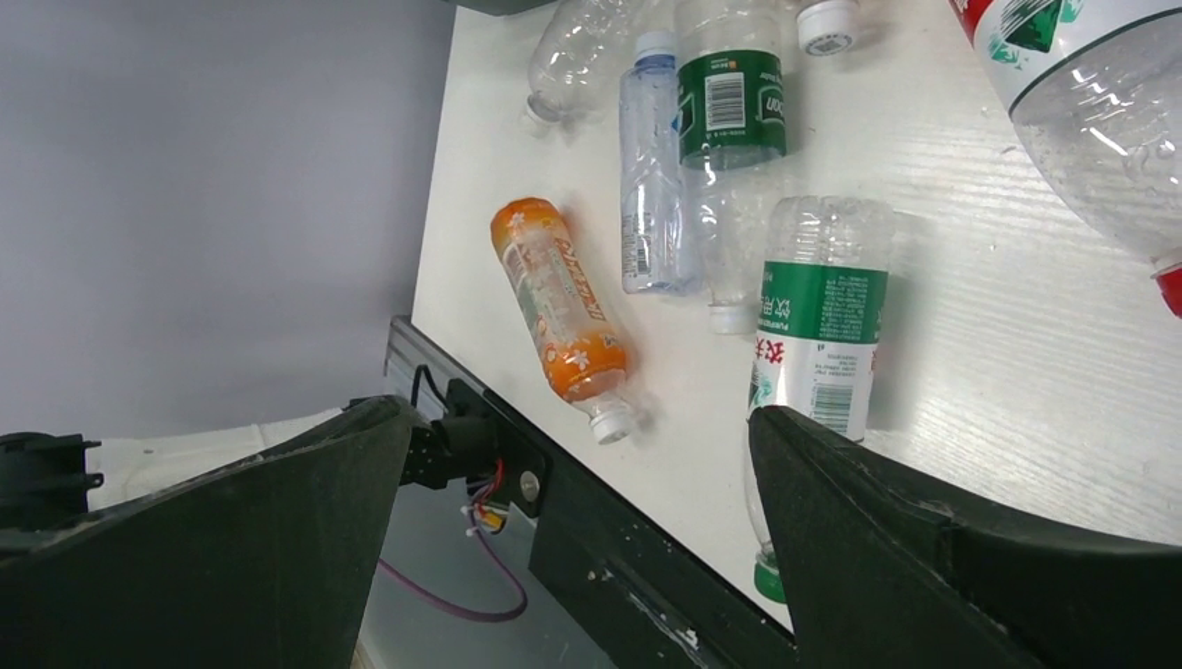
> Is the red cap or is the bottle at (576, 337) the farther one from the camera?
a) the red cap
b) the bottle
b) the bottle
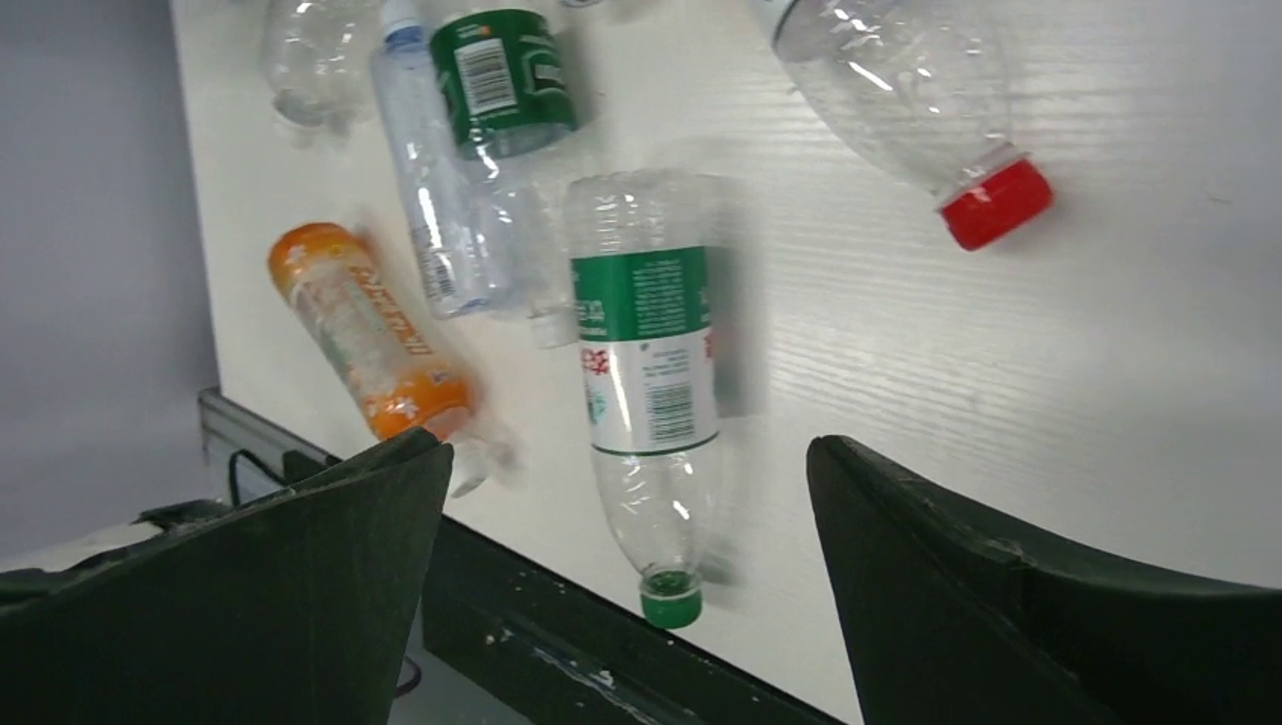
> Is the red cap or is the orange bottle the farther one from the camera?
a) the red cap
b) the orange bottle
b) the orange bottle
